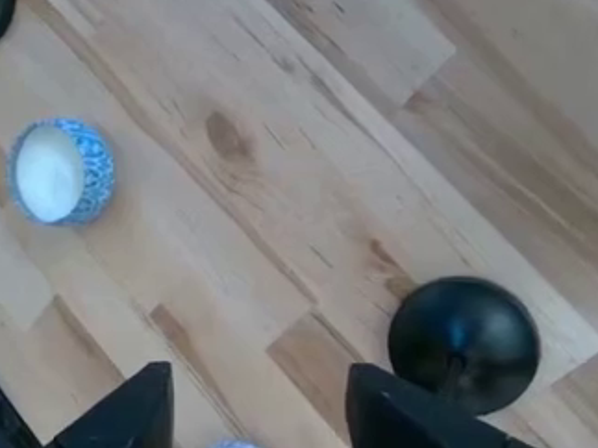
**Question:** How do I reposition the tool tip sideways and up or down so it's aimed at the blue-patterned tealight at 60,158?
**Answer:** Left by 3.9 inches and up by 0.1 inches.

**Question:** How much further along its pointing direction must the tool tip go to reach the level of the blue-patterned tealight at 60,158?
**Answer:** 10.1 inches.

